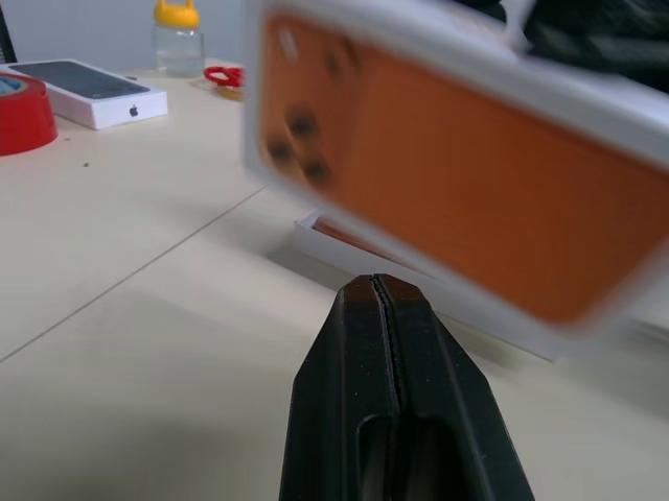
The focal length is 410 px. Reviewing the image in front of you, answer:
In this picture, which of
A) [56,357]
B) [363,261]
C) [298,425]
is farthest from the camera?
[363,261]

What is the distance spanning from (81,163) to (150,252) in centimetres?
16.2

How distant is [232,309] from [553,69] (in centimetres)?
17.7

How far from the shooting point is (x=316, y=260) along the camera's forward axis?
270mm

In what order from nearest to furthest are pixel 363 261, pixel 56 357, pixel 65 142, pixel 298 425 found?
pixel 298 425 < pixel 56 357 < pixel 363 261 < pixel 65 142

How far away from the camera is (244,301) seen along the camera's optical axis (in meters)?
0.227

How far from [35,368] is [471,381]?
0.190 meters

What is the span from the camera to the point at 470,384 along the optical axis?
0.063 metres

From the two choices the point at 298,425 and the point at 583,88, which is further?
the point at 583,88

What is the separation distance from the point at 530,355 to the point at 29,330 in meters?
0.249

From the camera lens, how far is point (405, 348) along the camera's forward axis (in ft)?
0.215

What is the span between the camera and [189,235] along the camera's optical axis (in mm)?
276

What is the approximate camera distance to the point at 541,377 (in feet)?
0.672

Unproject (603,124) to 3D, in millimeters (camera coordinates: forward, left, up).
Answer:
(114, -74, 36)

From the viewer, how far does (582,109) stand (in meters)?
0.114

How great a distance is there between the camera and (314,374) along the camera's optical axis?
0.064 meters

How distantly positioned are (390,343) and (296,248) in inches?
8.43

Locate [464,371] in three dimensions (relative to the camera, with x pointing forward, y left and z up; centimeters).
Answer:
(6.5, -2.0, -1.9)

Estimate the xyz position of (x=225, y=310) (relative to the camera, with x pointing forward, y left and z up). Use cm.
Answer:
(21.9, 5.8, -3.1)

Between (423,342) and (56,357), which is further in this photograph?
(56,357)

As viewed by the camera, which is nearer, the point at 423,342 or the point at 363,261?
the point at 423,342

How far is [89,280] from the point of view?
22.7 cm

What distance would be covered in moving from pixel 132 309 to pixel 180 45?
1.804 feet
